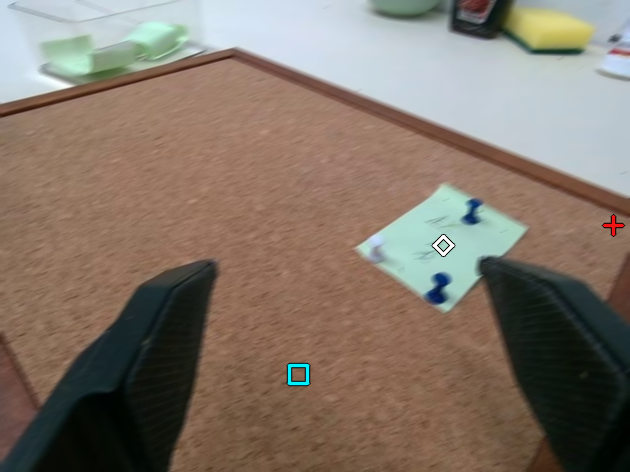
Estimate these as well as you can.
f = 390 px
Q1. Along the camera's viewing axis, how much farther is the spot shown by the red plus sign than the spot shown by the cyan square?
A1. 72mm.

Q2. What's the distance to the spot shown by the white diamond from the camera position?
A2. 188mm.

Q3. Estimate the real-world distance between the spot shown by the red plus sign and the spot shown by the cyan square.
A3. 191mm.

